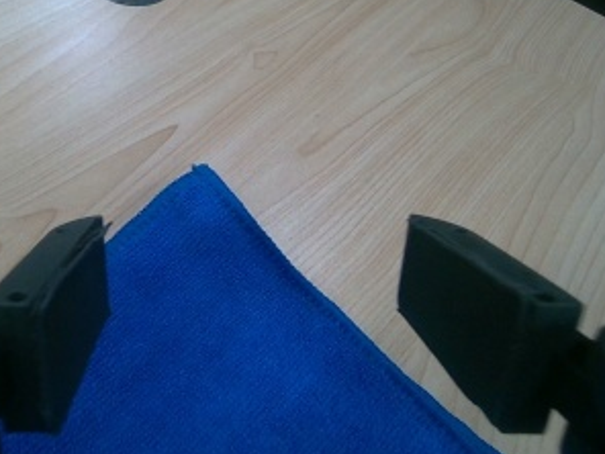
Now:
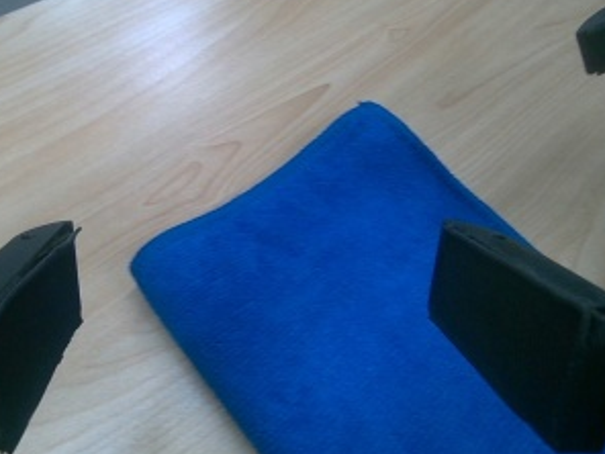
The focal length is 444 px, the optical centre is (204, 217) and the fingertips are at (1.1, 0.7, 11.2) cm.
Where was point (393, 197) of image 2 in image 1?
[227, 289]
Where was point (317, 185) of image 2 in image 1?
[138, 276]
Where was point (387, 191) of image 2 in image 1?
[221, 281]
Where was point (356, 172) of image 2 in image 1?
[186, 258]
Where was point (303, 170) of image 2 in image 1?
[120, 258]
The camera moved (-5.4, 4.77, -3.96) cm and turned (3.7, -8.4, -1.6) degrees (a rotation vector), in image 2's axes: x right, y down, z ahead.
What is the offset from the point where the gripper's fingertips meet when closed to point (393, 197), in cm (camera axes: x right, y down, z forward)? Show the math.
Match in image 1: (227, 289)
Lens distortion: small
Without the rotation = (227, 289) rotated by (-3.7, 8.4, 1.6) degrees = (291, 322)
Disparity in y = 322 − 197 = 125 px
Pixels from centre = 322 − 217 = 105 px
Depth = (focal length × move down − pixels from centre × move ahead) / disparity = (444 × 4.77 − 105 × (-3.96)) / 125 = (2117.88 − (-415.8)) / 125 = 2533.68 / 125 = 20.3 cm
Right of the camera = (x − centre x) × depth / focal length = (393 − 204) × 20.3 / 444 = 8.6 cm
Down from the camera = (y − centre y) × depth / focal length = (197 − 217) × 20.3 / 444 = -0.9 cm
Offset = (right, down, depth) − fingertips = (8.6, -0.9, 20.3) − (1.1, 0.7, 11.2) = (7.5, -1.6, 9.1) cm
If I closed now, would that point be between the fingertips? no
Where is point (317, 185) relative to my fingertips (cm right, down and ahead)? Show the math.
Match in image 1: (138, 276)
Lens distortion: small
Without the rotation = (138, 276) rotated by (-3.7, 8.4, 1.6) degrees = (201, 304)
Disparity in y = 304 − 185 = 119 px
Pixels from centre = 304 − 217 = 87 px
Depth = (focal length × move down − pixels from centre × move ahead) / disparity = (444 × 4.77 − 87 × (-3.96)) / 119 = (2117.88 − (-344.52)) / 119 = 2462.4 / 119 = 20.7 cm
Right of the camera = (x − centre x) × depth / focal length = (317 − 204) × 20.7 / 444 = 5.3 cm
Down from the camera = (y − centre y) × depth / focal length = (185 − 217) × 20.7 / 444 = -1.5 cm
Offset = (right, down, depth) − fingertips = (5.3, -1.5, 20.7) − (1.1, 0.7, 11.2) = (4.2, -2.2, 9.5) cm
If I closed now, would that point be between the fingertips? no
